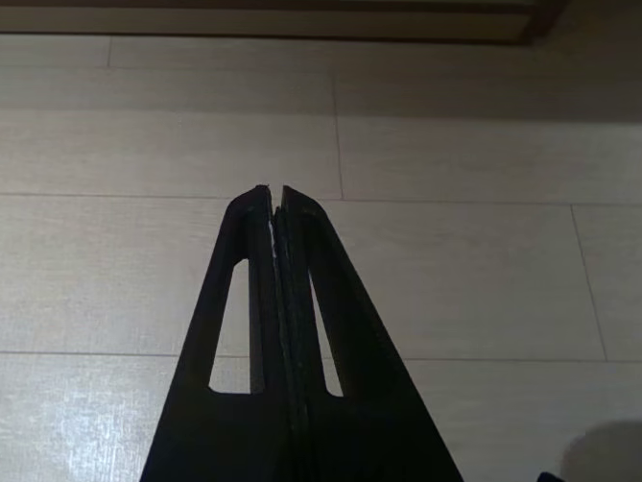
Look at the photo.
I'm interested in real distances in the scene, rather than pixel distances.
Q1. Please compute the straight-line distance between the spot at 332,126 and the spot at 623,134.
A1. 38.1 centimeters.

Q2. Which object, the spot at 111,366 or the spot at 623,134, has more distance to the camera?
A2. The spot at 623,134.

Q3. The spot at 415,83 — depth?
A3. 87.0 centimeters.

Q4. hey which is further back, the spot at 277,73 or the spot at 162,305
A4. The spot at 277,73.

Q5. Report the depth value at the spot at 332,126.
A5. 82.4 centimeters.

Q6. Estimate the camera's range to the spot at 353,48.
A6. 87.7 centimeters.

Q7. how far the spot at 415,83 from the spot at 111,366
A7. 54.1 centimeters.

